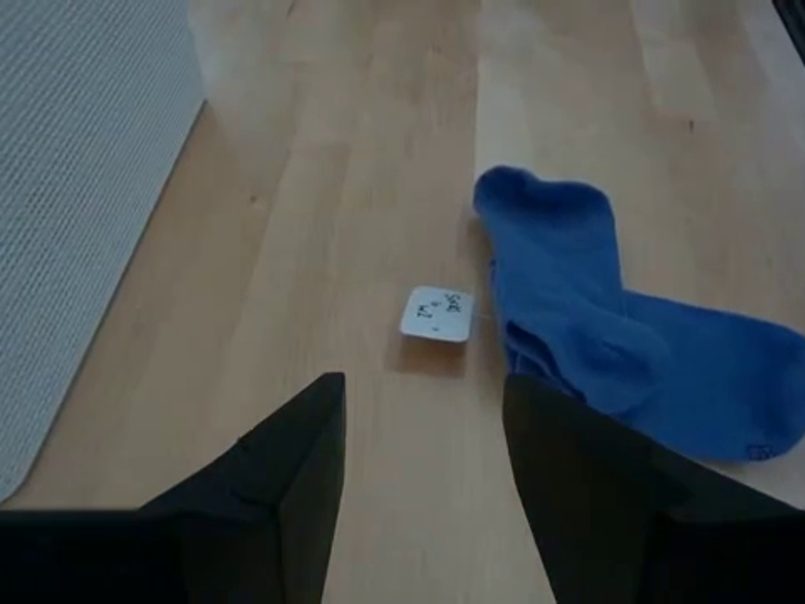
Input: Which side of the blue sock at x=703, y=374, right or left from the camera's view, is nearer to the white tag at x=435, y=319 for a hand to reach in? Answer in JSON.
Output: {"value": "left"}
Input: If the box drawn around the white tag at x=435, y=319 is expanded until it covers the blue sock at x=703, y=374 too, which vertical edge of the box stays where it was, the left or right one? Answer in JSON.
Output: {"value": "left"}
